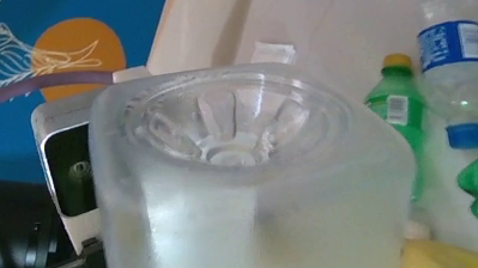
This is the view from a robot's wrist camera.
Operator: From the camera's view, which way should the gripper move to get away from the cap at x=465, y=135: right or left?
A: left
B: right
Robot: A: left
Operator: If this image were projected onto a see-through screen, is the cap at x=465, y=135 on the left or right for viewers on the projector's side?
A: right
B: left
Robot: A: right
